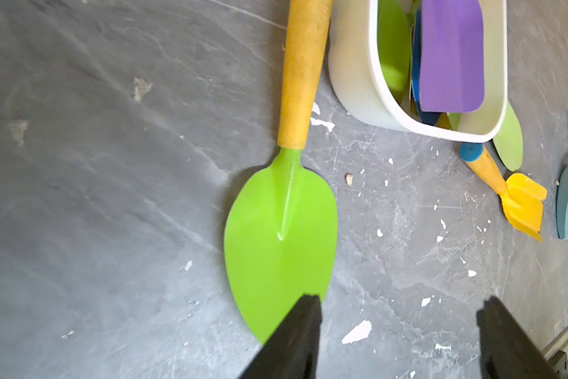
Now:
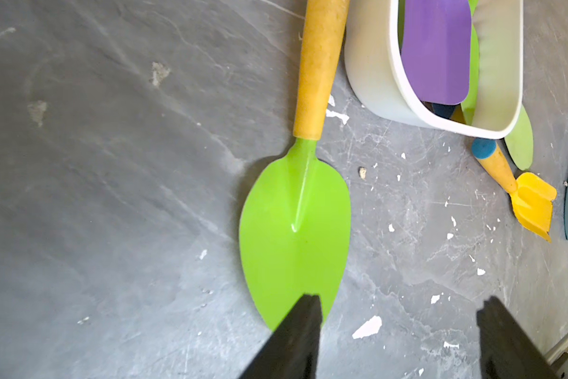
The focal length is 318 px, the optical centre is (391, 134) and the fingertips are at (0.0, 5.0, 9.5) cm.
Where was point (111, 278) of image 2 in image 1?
[95, 292]
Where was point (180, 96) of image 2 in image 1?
[162, 110]
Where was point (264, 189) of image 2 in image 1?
[249, 199]
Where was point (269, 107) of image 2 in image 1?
[253, 118]
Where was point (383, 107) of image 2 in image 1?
[368, 114]
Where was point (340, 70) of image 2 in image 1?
[324, 78]
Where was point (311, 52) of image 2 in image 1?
[293, 62]
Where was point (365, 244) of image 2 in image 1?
[353, 249]
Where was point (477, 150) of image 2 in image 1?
[465, 153]
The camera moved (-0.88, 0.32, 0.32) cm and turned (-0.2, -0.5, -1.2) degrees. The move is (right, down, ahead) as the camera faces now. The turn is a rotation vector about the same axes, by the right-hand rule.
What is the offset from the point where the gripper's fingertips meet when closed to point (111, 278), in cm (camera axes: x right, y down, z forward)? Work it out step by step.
Same point in image 1: (95, 292)
Lens distortion: small
Corrected for the turn = (95, 292) rotated by (0.2, 0.5, 1.2) degrees = (97, 283)
Parallax in x = 97 - 111 = -14 px
Pixels from centre = 97 - 391 = -294 px
Depth = (focal length * move right - pixels from centre * move ahead) / parallax = (318 * (-0.88) - (-294) * 0.32) / (-14) = (-279.84 - (-94.08)) / (-14) = -185.76 / (-14) = 13.3 cm
Right of the camera ~ -11.8 cm
Down from the camera ~ 5.7 cm
From the fingertips = (right, down, depth) - fingertips = (-11.8, 5.7, 13.3) - (0.0, 5.0, 9.5) = (-11.8, 0.7, 3.8) cm
Is that point where the fingertips would close? no
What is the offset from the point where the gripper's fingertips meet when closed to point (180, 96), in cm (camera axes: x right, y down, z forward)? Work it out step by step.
Same point in image 1: (162, 110)
Lens distortion: small
Corrected for the turn = (162, 110) rotated by (0.2, 0.5, 1.2) degrees = (167, 104)
Parallax in x = 167 - 180 = -13 px
Pixels from centre = 167 - 391 = -224 px
Depth = (focal length * move right - pixels from centre * move ahead) / parallax = (318 * (-0.88) - (-224) * 0.32) / (-13) = (-279.84 - (-71.68)) / (-13) = -208.16 / (-13) = 16.0 cm
Right of the camera = (x - centre x) * depth / focal length = (180 - 391) * 16.0 / 318 = -10.6 cm
Down from the camera = (y - centre y) * depth / focal length = (96 - 134) * 16.0 / 318 = -1.9 cm
From the fingertips = (right, down, depth) - fingertips = (-10.6, -1.9, 16.0) - (0.0, 5.0, 9.5) = (-10.6, -6.9, 6.5) cm
Is that point where the fingertips would close? no
